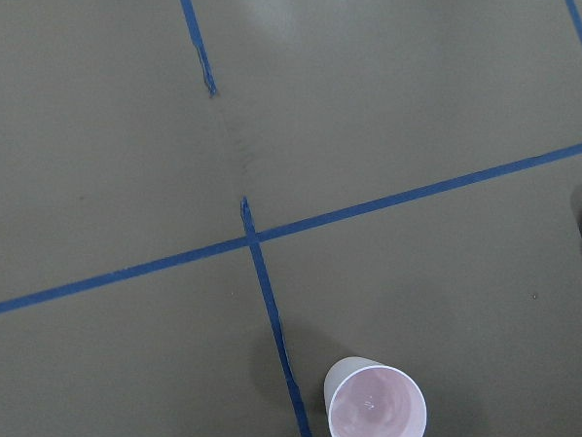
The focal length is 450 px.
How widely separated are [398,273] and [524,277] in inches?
5.08

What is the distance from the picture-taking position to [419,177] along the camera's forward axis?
45.3 centimetres

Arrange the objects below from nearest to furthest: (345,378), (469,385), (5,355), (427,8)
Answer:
(345,378) → (5,355) → (469,385) → (427,8)

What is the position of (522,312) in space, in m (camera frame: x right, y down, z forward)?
(0.230, 0.094, 0.451)

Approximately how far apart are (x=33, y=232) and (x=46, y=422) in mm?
172

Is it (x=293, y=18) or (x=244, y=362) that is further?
(x=293, y=18)

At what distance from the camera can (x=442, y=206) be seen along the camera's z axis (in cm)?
45.3

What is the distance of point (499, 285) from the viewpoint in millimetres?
451

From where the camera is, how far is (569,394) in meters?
0.448

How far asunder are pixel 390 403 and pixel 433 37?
36.6cm

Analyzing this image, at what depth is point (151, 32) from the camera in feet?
1.446

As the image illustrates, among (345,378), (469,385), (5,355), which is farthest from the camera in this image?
(469,385)

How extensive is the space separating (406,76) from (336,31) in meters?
0.084

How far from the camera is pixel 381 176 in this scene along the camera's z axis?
1.475ft

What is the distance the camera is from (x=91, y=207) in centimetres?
42.0

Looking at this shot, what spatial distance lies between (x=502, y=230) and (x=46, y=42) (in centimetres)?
48.1

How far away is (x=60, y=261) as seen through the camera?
0.413 m

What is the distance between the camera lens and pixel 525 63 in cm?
47.6

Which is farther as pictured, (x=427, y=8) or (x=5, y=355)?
(x=427, y=8)

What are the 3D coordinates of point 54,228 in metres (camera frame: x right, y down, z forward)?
(-0.218, 0.009, 0.415)

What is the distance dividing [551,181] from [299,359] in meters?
0.313

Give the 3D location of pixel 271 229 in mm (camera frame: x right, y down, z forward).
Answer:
(-19, 10, 434)

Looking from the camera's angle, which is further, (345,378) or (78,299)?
(78,299)
